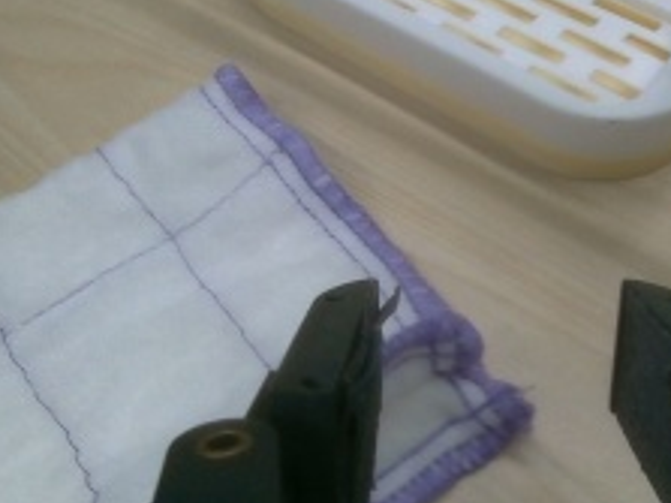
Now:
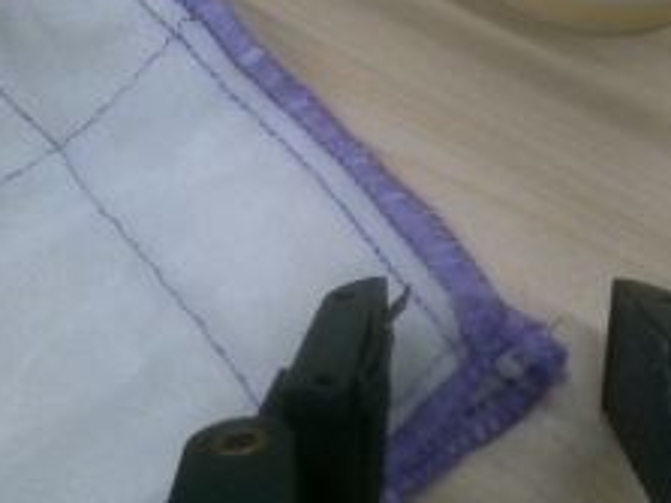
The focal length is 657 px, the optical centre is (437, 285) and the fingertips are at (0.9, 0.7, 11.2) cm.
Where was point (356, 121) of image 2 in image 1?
[396, 233]
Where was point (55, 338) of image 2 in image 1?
[162, 378]
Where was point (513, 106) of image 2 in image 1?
[515, 229]
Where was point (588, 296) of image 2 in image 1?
[560, 373]
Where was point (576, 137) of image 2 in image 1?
[561, 254]
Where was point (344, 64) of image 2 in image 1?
[390, 190]
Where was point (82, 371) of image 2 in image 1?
[180, 404]
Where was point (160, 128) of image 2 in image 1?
[250, 227]
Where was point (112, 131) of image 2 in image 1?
[214, 228]
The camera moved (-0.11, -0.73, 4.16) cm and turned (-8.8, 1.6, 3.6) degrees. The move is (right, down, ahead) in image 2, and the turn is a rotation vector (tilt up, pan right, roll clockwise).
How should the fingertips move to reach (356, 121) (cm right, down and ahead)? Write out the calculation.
Same point in image 1: (396, 233)
Lens distortion: small, but there's too little parallax to triangulate reliably
Depth by eye ≈ 13.5 cm
Right of the camera = (x - centre x) · depth / focal length = (356 - 437) · 13.5 / 657 = -1.7 cm
Down from the camera = (y - centre y) · depth / focal length = (121 - 285) · 13.5 / 657 = -3.4 cm
From the fingertips = (right, down, depth) - fingertips = (-1.7, -3.4, 13.5) - (0.9, 0.7, 11.2) = (-2.6, -4.1, 2.3) cm
Between the fingers? no
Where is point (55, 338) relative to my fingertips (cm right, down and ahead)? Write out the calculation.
Same point in image 1: (162, 378)
Lens distortion: small
Without the rotation = (162, 378) rotated by (8.8, -1.6, -3.6) degrees = (147, 295)
Shift in x = 147 - 55 = 92 px
Pixels from centre = 147 - 437 = -290 px
Depth = (focal length · move right - pixels from centre · move ahead) / shift = (657 · (-0.11) - (-290) · 4.16) / 92 = (-72.27 - (-1206.4)) / 92 = 1134.13 / 92 = 12.3 cm
Right of the camera = (x - centre x) · depth / focal length = (55 - 437) · 12.3 / 657 = -7.2 cm
Down from the camera = (y - centre y) · depth / focal length = (338 - 285) · 12.3 / 657 = 1.0 cm
From the fingertips = (right, down, depth) - fingertips = (-7.2, 1.0, 12.3) - (0.9, 0.7, 11.2) = (-8.1, 0.3, 1.1) cm
Between the fingers? no
